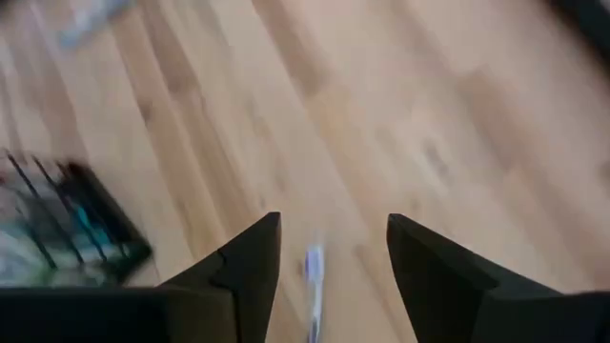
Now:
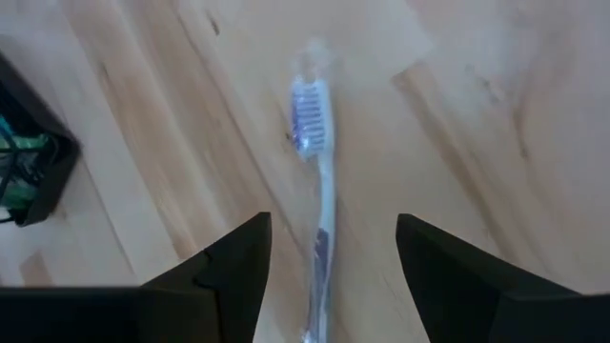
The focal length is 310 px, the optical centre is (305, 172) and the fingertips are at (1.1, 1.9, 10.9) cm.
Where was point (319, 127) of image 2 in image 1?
[318, 271]
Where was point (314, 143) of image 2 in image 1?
[315, 279]
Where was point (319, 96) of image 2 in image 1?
[319, 255]
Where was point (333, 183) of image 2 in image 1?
[321, 301]
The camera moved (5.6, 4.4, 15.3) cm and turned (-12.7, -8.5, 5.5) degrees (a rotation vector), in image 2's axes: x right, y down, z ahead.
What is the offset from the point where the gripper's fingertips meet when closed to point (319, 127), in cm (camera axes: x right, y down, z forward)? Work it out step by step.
Same point in image 1: (318, 271)
Lens distortion: small
Corrected for the turn = (318, 271) rotated by (12.7, 8.5, -5.5) degrees = (369, 196)
Parallax in y = 196 - 127 = 69 px
Pixels from centre = 196 - 172 = 24 px
Depth = (focal length · move down - pixels from centre · move ahead) / parallax = (310 · 4.4 - 24 · 15.3) / 69 = (1364 - 367.2) / 69 = 996.8 / 69 = 14.4 cm
Right of the camera = (x - centre x) · depth / focal length = (319 - 305) · 14.4 / 310 = 0.7 cm
Down from the camera = (y - centre y) · depth / focal length = (127 - 172) · 14.4 / 310 = -2.1 cm
From the fingertips = (right, down, depth) - fingertips = (0.7, -2.1, 14.4) - (1.1, 1.9, 10.9) = (-0.4, -4.0, 3.5) cm
Between the fingers? no
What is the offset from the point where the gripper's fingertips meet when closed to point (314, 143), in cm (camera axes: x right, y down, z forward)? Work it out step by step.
Same point in image 1: (315, 279)
Lens distortion: small
Corrected for the turn = (315, 279) rotated by (12.7, 8.5, -5.5) degrees = (367, 204)
Parallax in y = 204 - 143 = 61 px
Pixels from centre = 204 - 172 = 32 px
Depth = (focal length · move down - pixels from centre · move ahead) / parallax = (310 · 4.4 - 32 · 15.3) / 61 = (1364 - 489.6) / 61 = 874.4 / 61 = 14.3 cm
Right of the camera = (x - centre x) · depth / focal length = (314 - 305) · 14.3 / 310 = 0.4 cm
Down from the camera = (y - centre y) · depth / focal length = (143 - 172) · 14.3 / 310 = -1.3 cm
From the fingertips = (right, down, depth) - fingertips = (0.4, -1.3, 14.3) - (1.1, 1.9, 10.9) = (-0.7, -3.2, 3.4) cm
Between the fingers? no
